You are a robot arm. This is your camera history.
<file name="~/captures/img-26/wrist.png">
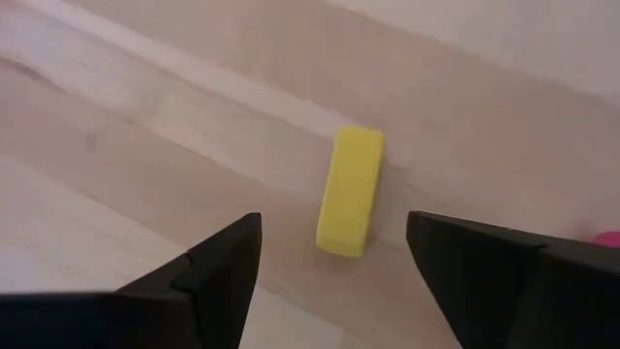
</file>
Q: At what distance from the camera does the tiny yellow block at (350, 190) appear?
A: Approx. 14cm
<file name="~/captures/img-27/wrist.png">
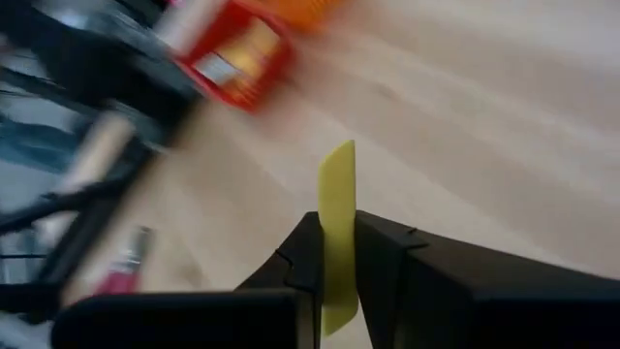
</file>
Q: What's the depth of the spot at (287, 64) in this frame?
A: Approx. 39cm
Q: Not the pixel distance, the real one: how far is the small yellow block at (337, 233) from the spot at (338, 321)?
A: Approx. 3cm
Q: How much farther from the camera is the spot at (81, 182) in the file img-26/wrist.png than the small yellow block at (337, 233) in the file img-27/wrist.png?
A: 8cm
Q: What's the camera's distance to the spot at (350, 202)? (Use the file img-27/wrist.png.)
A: Approx. 9cm
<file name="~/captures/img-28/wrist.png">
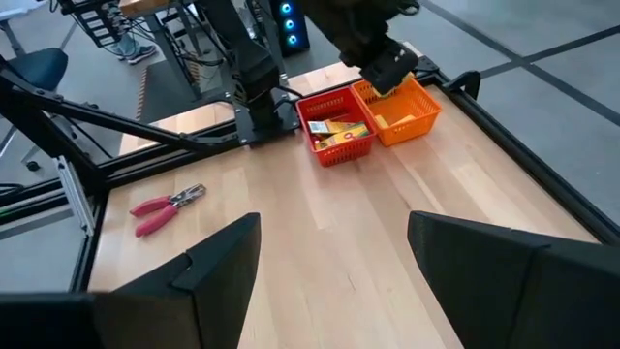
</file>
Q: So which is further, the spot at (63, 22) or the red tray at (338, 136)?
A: The spot at (63, 22)
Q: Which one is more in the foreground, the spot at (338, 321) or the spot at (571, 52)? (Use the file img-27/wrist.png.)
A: The spot at (338, 321)
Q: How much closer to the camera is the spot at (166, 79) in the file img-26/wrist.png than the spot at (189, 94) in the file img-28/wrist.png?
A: 184cm
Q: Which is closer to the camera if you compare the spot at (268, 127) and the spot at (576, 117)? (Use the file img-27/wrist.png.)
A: The spot at (576, 117)
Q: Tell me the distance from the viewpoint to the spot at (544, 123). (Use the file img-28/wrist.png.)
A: Approx. 163cm
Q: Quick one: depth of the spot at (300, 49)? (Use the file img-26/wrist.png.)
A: Approx. 15cm
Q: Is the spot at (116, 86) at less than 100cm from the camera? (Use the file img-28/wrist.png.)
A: No
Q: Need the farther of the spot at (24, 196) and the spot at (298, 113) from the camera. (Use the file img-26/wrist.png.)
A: The spot at (24, 196)
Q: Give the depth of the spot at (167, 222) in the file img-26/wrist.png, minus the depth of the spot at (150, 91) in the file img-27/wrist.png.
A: -27cm
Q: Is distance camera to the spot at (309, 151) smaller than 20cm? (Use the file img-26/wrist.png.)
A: Yes
